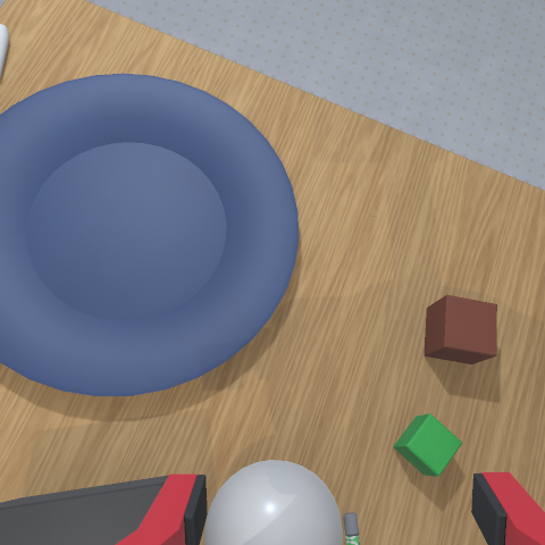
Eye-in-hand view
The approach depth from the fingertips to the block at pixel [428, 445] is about 0.15 metres.
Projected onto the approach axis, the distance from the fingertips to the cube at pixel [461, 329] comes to 0.18 metres.
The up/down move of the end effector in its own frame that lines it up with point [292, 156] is 0.09 metres up.
